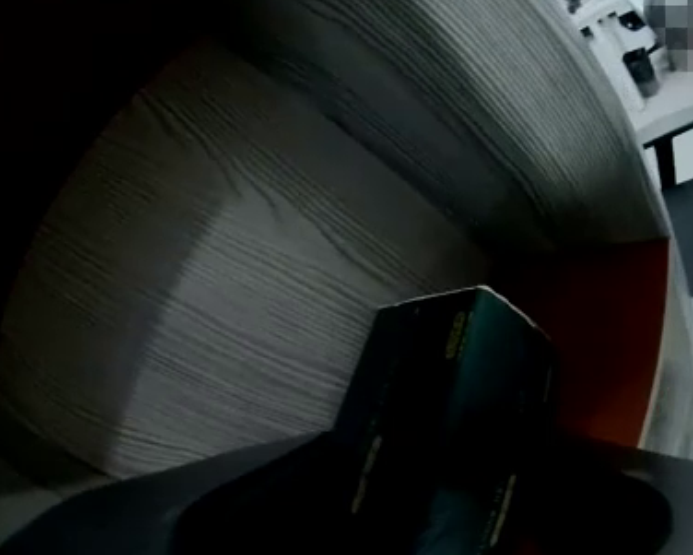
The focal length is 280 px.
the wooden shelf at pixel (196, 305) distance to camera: 0.14 m.
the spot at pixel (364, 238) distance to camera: 0.17 m.
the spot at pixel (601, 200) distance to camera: 0.10 m.
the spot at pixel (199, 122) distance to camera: 0.14 m.
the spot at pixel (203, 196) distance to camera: 0.14 m.
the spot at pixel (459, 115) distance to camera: 0.12 m.
